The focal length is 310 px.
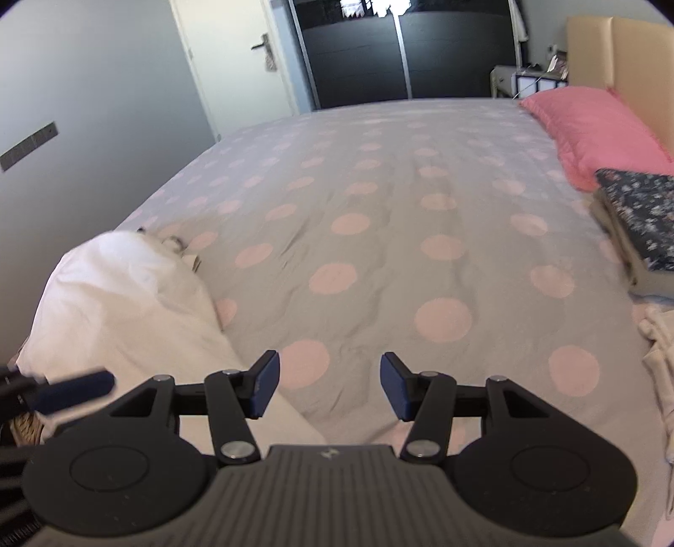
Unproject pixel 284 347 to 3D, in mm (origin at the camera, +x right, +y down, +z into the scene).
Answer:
(-60, 83, 401)

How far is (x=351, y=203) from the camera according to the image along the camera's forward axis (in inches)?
25.93

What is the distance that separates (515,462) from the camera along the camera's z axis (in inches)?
1.92

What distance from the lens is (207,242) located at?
66.6 cm

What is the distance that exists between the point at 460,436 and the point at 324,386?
163 mm

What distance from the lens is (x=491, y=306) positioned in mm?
382

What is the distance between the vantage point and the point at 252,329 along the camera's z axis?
436 mm

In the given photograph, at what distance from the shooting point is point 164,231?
791 millimetres

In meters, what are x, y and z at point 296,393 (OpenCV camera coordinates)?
(-0.040, 0.127, 0.346)

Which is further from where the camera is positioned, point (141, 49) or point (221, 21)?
point (221, 21)

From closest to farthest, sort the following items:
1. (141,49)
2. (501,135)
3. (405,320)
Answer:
1. (405,320)
2. (501,135)
3. (141,49)

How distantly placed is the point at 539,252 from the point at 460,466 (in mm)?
505

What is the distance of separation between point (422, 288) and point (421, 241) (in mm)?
115

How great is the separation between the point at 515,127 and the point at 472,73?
1.55 metres

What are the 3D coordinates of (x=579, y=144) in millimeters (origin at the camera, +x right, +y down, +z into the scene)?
(695, -390, 616)

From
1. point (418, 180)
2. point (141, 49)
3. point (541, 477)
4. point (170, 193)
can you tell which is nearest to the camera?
point (541, 477)

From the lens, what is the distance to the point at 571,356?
29.4 cm

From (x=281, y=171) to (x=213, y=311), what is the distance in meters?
0.57

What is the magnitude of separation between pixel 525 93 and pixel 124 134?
253.3 centimetres

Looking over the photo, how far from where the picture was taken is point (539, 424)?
59mm

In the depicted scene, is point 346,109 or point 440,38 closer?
point 346,109

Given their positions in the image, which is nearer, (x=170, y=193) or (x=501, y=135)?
(x=501, y=135)

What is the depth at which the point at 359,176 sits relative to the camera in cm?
75.8
